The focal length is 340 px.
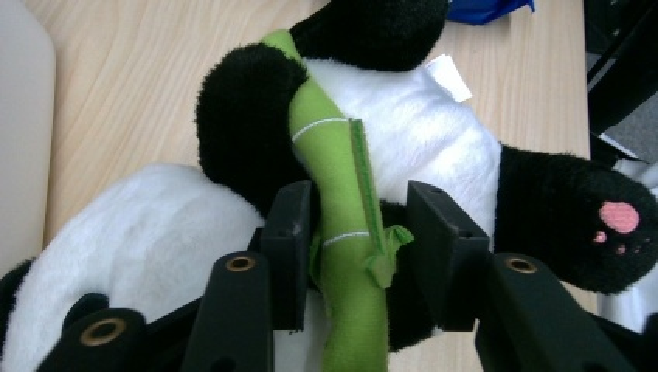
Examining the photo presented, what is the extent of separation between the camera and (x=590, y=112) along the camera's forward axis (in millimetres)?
452

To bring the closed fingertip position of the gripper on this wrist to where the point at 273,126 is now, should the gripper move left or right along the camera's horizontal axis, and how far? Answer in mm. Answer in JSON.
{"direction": "left", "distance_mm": 28}

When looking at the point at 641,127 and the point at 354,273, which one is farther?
the point at 641,127

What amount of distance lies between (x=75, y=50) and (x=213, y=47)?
9.5 cm

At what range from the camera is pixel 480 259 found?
71 mm

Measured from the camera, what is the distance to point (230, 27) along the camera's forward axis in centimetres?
25.2

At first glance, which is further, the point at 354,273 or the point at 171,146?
the point at 171,146

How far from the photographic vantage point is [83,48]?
237mm

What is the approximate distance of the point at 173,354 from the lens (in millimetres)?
60

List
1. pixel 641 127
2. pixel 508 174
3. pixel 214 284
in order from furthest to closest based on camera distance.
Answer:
pixel 641 127
pixel 508 174
pixel 214 284

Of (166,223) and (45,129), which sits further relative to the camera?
(45,129)

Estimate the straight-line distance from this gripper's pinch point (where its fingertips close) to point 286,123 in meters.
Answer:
0.038

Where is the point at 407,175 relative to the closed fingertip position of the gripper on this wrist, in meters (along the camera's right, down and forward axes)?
(0.019, -0.011, 0.010)

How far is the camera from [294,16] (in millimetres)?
259

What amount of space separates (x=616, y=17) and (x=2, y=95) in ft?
5.309

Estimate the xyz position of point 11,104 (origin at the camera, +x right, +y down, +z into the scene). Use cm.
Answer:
(-16.7, -4.3, 17.6)

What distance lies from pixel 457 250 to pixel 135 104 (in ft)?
0.760

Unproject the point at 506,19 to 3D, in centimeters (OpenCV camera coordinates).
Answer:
(14.5, -13.6, 27.3)

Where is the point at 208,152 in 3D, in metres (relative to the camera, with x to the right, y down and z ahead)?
(-0.044, -0.012, 0.122)

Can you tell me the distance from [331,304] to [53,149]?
22.7 centimetres

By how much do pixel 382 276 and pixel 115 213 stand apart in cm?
9.6

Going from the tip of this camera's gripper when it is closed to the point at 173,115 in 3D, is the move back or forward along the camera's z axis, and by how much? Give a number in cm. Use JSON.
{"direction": "forward", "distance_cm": 11.2}

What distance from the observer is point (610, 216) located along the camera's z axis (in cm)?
10.5

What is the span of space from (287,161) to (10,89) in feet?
0.556

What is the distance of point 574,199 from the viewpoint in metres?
0.111

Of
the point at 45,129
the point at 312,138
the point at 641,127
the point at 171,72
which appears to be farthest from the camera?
the point at 641,127

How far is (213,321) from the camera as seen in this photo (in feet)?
0.172
